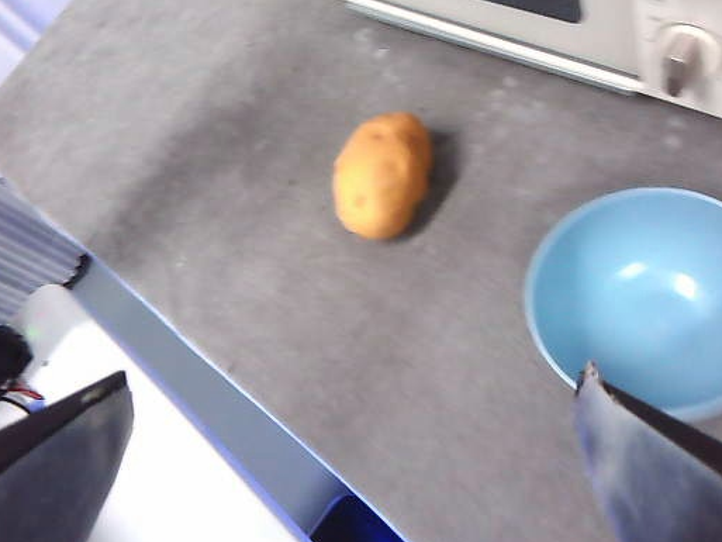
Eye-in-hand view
Operator: Need depth of the bowl at pixel <657, 296> from the camera. Roughly is fine. Reply in plain English.
Robot: The camera is separated from the bowl at pixel <657, 296> by 0.37m.
Operator: The point at <145, 69> or the potato at pixel <383, 176>: which one is farther away from the camera? Reply in plain English.
Robot: Of the point at <145, 69> and the potato at pixel <383, 176>, the one with the larger depth is the point at <145, 69>.
Operator: Please report the distance between the lens and the point at <597, 125>. Roughly is fine. Reply in plain English.
Robot: The range from the camera to the point at <597, 125> is 0.43m.
Operator: What distance is there between the bowl at pixel <657, 296> and the potato at pixel <383, 176>? Roughly is fine. Reply in plain English.
Robot: The real-world distance between the bowl at pixel <657, 296> and the potato at pixel <383, 176> is approximately 0.18m.
